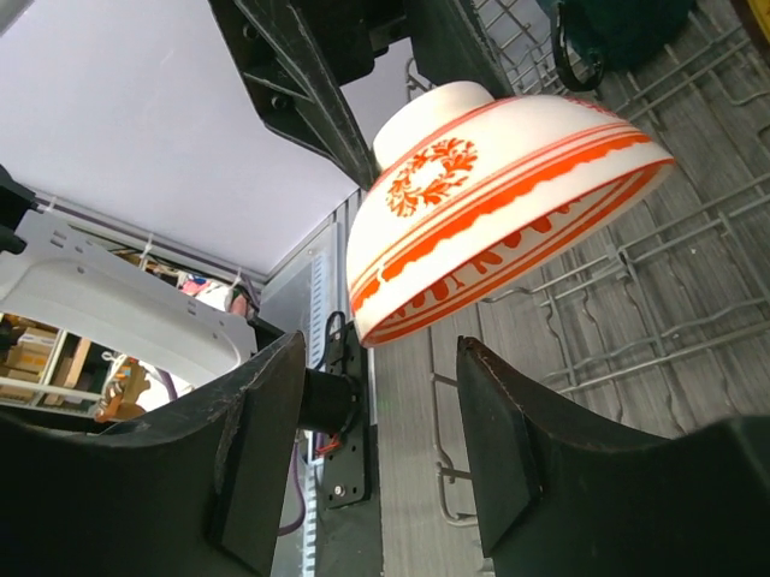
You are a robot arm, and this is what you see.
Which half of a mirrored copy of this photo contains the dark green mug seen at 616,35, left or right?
left
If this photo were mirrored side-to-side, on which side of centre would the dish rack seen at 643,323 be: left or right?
left
